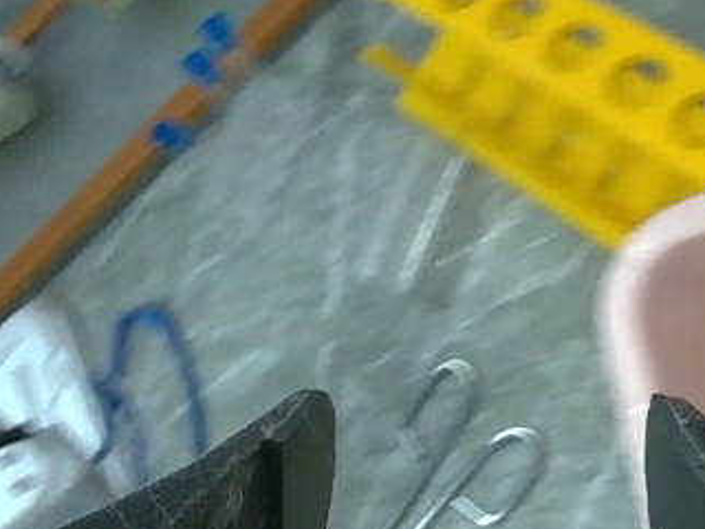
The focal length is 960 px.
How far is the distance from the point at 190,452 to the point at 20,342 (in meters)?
0.16

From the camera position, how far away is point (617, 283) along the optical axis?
262mm

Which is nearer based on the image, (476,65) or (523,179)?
(523,179)

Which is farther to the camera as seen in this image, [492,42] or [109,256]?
[109,256]

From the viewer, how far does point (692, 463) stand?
0.10 meters

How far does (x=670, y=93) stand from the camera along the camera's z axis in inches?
12.78

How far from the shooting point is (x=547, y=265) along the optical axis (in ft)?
1.45

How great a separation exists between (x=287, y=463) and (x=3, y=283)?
57.1cm

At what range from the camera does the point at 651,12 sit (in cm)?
44.0

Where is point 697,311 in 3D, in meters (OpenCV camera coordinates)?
(0.104, 0.014, 0.277)

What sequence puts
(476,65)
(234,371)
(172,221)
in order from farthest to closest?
(172,221), (234,371), (476,65)

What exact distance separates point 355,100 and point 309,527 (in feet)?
1.38

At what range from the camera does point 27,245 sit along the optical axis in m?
0.66

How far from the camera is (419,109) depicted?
493 millimetres

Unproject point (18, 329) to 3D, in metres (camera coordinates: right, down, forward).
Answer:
(-0.207, 0.042, 0.651)

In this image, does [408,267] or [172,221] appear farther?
[172,221]

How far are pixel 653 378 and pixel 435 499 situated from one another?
0.717 feet

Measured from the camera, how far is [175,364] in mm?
579

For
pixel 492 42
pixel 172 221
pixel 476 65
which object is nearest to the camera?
pixel 492 42

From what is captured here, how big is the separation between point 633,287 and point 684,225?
22 millimetres

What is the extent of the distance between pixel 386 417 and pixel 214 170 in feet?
0.66

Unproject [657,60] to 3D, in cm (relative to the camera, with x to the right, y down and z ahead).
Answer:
(11.0, -7.4, 33.4)

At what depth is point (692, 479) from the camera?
0.10 metres
